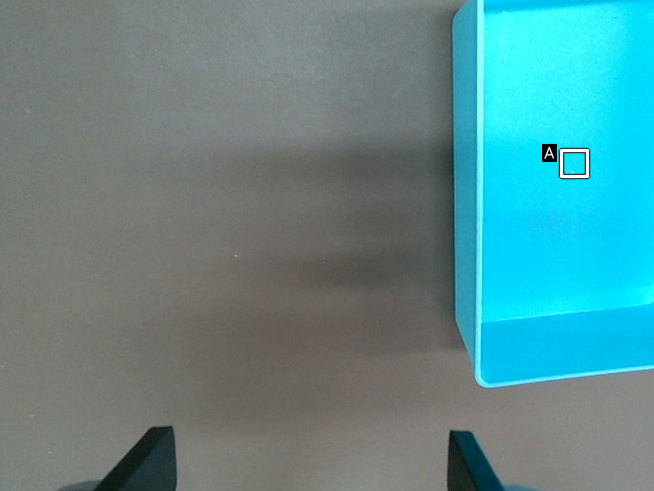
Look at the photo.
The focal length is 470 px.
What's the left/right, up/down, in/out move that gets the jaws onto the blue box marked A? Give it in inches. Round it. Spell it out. nine inches right, then five inches up, then twelve inches forward
